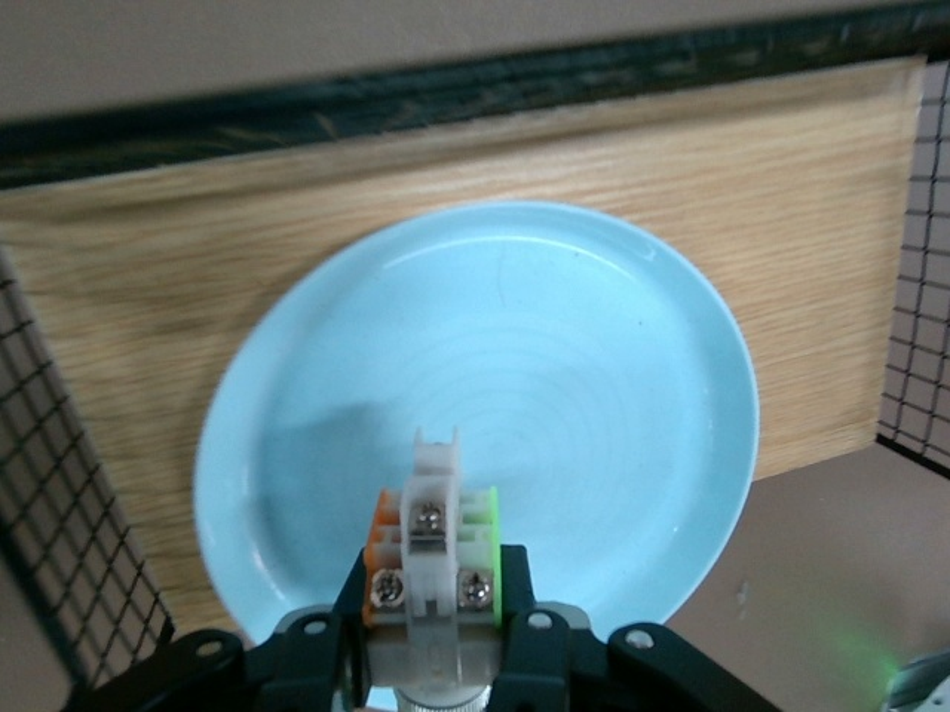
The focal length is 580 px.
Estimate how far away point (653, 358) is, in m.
0.20
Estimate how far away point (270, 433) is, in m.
0.18
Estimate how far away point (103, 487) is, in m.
0.20
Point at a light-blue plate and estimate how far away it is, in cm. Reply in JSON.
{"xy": [542, 330], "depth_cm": 19.1}
